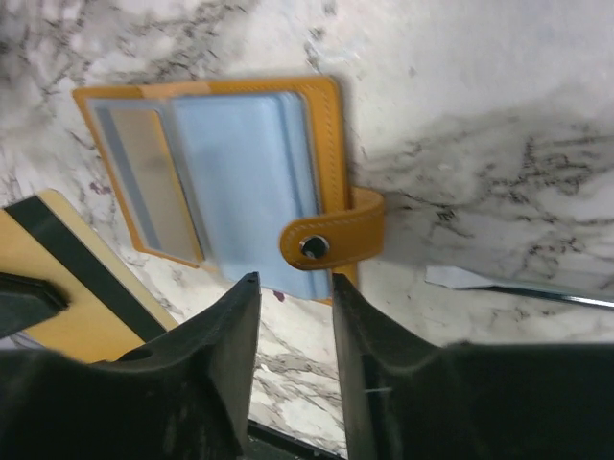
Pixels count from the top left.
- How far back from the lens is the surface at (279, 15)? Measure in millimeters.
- 128 mm
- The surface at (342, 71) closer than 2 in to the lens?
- nope
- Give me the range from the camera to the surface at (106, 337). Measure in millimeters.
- 160 mm
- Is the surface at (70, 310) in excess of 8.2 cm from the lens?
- yep
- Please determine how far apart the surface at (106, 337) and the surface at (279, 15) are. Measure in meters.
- 0.146 m
